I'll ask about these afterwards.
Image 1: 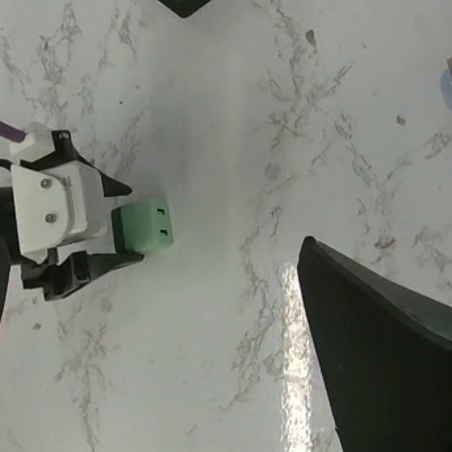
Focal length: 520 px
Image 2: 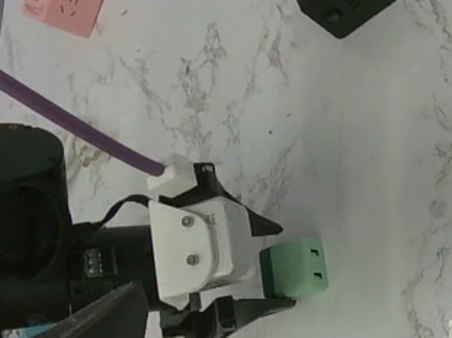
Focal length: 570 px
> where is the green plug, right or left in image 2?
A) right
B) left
A
